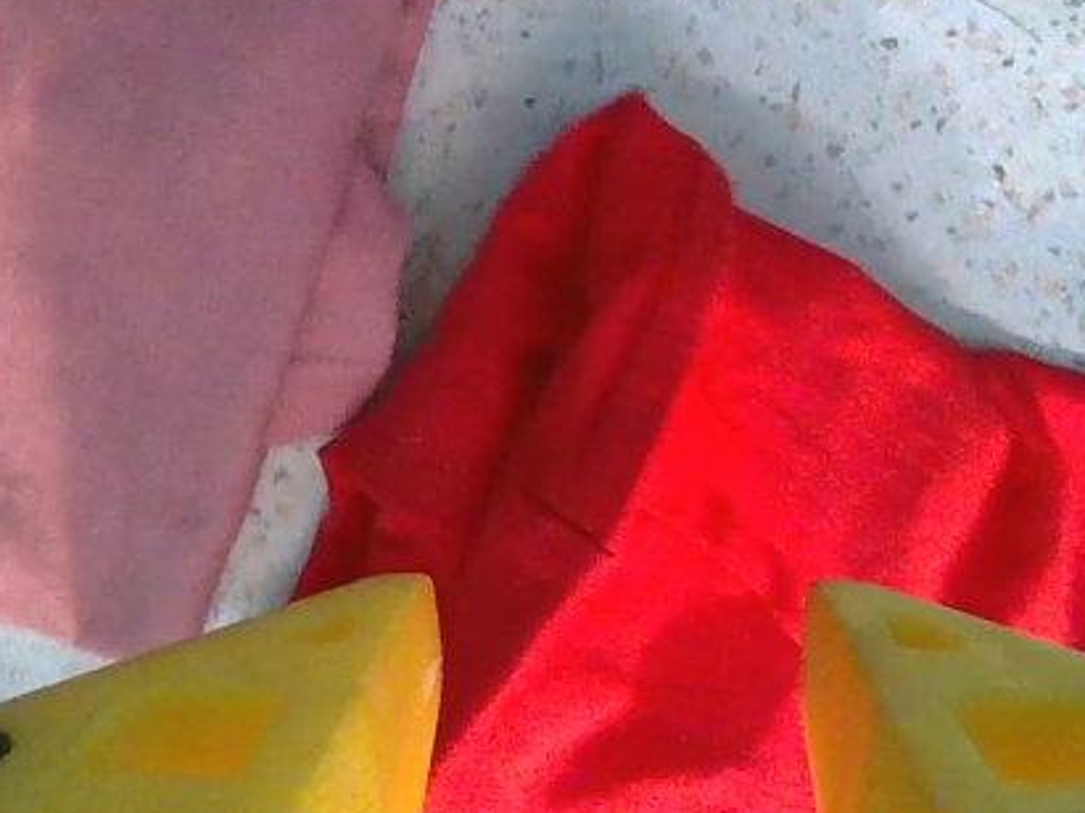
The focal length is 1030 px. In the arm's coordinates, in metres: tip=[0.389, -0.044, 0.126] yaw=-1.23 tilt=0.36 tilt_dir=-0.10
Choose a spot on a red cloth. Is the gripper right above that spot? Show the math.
Red cloth: at (642, 384)
Going straight down, the gripper lands at: (540, 378)
Error right in the picture ≈ 0.017 m
Error up in the picture ≈ -0.001 m
Picture right, in the arm's axes = (cos(yaw), sin(yaw)) = (cos(-1.23), sin(-1.23)) = (0.334, -0.942)
Picture up, in the arm's axes = (-sin(yaw), cos(yaw)) = (0.942, 0.334)
Move = error right × picture right + error up × picture up = 0.017 × (0.334, -0.942) + (-0.001) × (0.942, 0.334) = (0.005, -0.016) m
Target = tip + move = (0.389, -0.044) + (0.005, -0.016) = (0.394, -0.060) m
Length of the move = √(0.005² + (-0.016)²) = 0.017 m
Lined up (within 0.02 m)? 0.017 < 0.02, so yes
